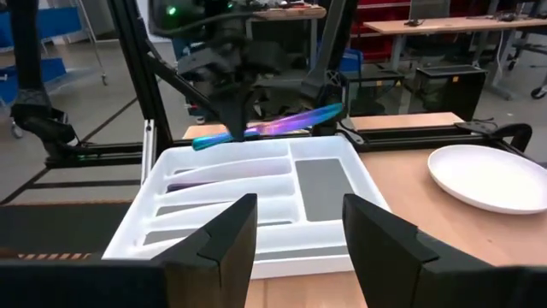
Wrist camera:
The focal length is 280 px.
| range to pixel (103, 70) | 4.52 meters |
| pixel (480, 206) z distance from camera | 0.43 meters |
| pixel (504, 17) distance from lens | 2.86 meters |
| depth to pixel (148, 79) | 0.53 meters |
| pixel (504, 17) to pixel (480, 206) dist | 3.53 meters |
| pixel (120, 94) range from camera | 3.64 meters |
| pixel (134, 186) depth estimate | 1.95 meters |
